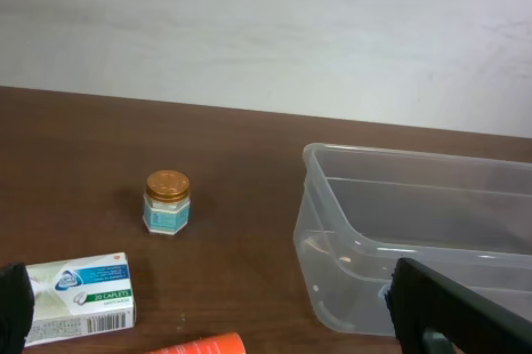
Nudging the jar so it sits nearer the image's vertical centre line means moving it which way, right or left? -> Right.
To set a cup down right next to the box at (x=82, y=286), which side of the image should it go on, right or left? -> Left.
